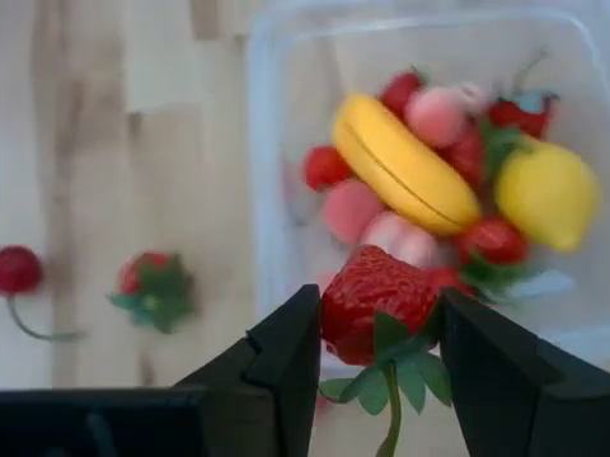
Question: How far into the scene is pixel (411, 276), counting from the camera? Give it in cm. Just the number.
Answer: 9.8

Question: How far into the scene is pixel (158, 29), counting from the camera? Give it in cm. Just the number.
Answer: 27.5

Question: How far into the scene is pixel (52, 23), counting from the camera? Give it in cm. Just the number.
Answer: 28.4

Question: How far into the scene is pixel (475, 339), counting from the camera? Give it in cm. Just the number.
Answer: 7.6

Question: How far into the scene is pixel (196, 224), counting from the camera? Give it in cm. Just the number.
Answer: 23.1

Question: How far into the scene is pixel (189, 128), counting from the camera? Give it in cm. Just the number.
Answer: 25.0

